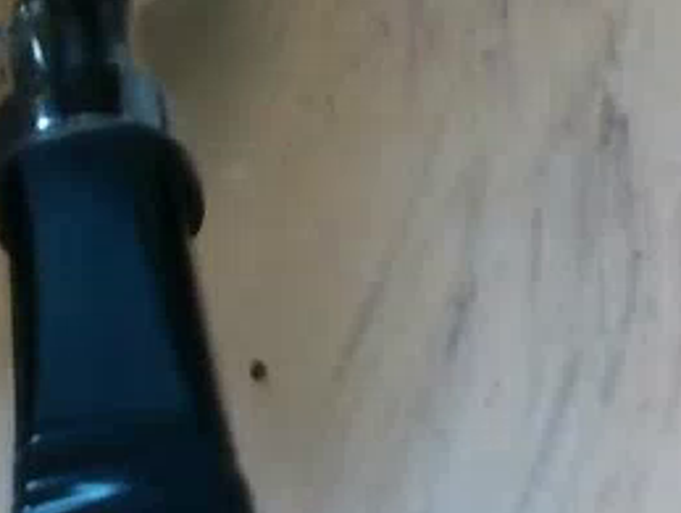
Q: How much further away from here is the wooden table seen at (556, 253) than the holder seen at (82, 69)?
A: 14.4 centimeters.
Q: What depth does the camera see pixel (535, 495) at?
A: 30.3 centimeters.
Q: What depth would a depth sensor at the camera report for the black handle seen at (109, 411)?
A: 15.3 centimeters.
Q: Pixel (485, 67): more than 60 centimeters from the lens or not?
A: No.
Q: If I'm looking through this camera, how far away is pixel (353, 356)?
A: 32.0 centimeters.
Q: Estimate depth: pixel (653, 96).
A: 35.0 centimeters.
